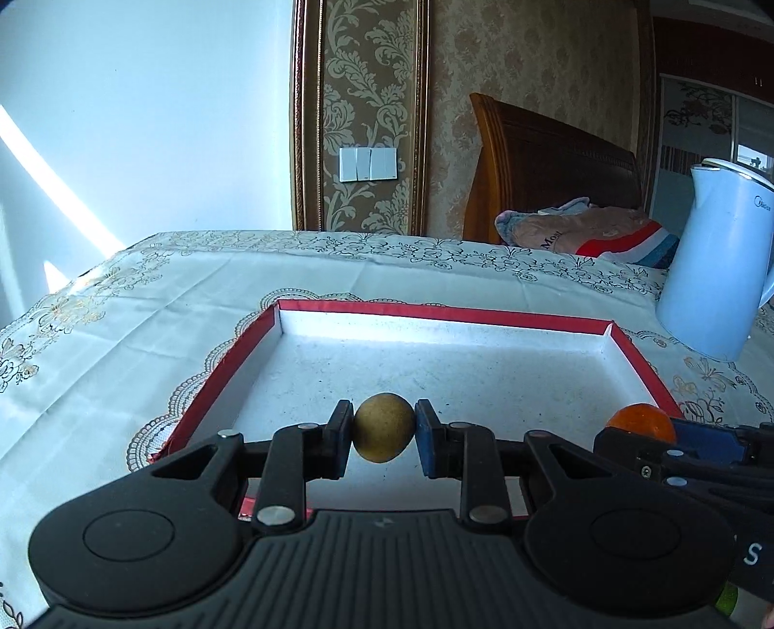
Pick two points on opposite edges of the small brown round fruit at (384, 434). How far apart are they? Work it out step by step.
Real span ≈ 2.8 cm
Edge pixels: (384, 392), (384, 462)
Span in the image = 462 − 392 = 70 px
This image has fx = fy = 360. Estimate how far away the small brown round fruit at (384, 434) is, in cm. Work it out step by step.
Distance from the camera = focal length × real span ÷ span in the image = 360 × 2.8 ÷ 70 = 14.4 cm
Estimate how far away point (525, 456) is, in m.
0.088
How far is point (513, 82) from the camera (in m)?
1.120
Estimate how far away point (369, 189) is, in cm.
93.9
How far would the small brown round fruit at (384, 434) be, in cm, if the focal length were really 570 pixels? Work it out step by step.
Distance from the camera = focal length × real span ÷ span in the image = 570 × 2.8 ÷ 70 = 22.8 cm
